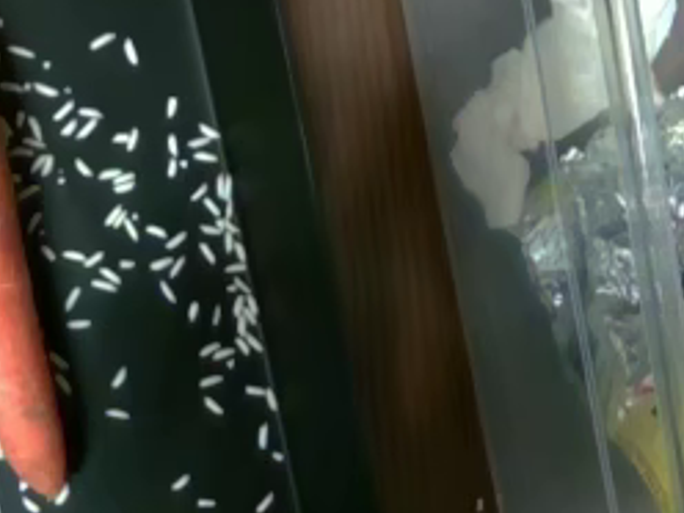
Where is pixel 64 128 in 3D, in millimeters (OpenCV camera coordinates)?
(-76, -35, 238)

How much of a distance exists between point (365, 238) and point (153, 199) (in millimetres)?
67

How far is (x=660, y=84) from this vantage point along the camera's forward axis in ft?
1.017

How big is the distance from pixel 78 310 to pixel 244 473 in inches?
2.73

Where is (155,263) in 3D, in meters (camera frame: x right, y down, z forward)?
(-0.053, 0.002, 0.249)

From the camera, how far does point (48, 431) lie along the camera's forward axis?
223 millimetres

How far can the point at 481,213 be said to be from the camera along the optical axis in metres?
0.274

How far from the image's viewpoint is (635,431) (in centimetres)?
21.7

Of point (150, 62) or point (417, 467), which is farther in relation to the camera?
point (417, 467)

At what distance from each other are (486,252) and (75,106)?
4.99 inches

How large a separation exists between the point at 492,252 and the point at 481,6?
2.79 inches

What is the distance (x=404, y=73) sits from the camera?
280mm

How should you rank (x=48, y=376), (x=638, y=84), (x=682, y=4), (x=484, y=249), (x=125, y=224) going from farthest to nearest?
(x=682, y=4) > (x=484, y=249) > (x=125, y=224) > (x=48, y=376) > (x=638, y=84)

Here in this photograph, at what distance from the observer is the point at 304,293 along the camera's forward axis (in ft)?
0.808

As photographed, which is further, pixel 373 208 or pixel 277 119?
pixel 373 208

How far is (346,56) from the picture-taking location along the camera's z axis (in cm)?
27.3

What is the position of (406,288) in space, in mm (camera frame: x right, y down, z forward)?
(19, 10, 283)

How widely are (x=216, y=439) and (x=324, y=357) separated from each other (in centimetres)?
4.2

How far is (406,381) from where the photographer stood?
0.933ft

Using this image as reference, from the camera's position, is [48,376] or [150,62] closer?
[48,376]

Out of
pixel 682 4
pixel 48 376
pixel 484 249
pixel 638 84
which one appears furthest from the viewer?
pixel 682 4

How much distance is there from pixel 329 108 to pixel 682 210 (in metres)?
0.109

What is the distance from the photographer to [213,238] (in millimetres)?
256
